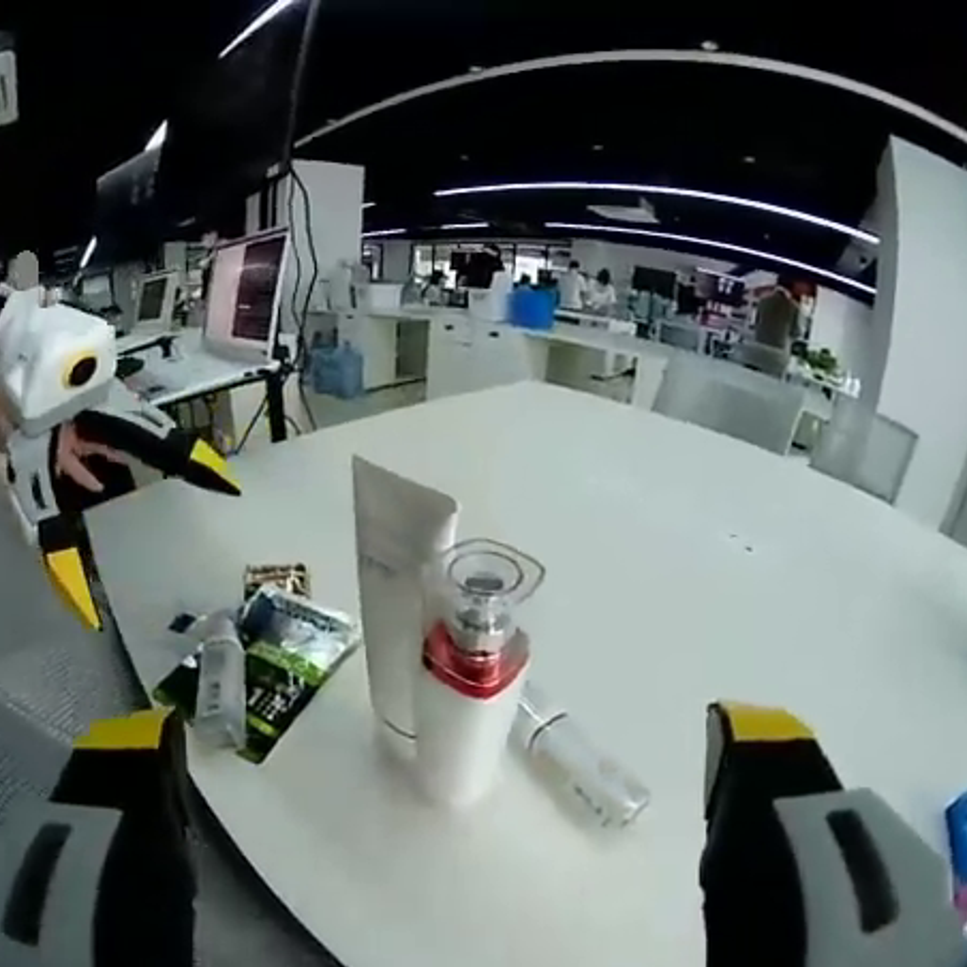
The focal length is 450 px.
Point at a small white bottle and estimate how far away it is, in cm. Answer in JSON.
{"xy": [476, 651], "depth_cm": 16.9}
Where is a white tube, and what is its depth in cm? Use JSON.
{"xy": [403, 518], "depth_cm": 18.2}
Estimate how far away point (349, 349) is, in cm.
369.4
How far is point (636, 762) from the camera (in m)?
0.25
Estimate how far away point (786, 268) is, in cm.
359.9
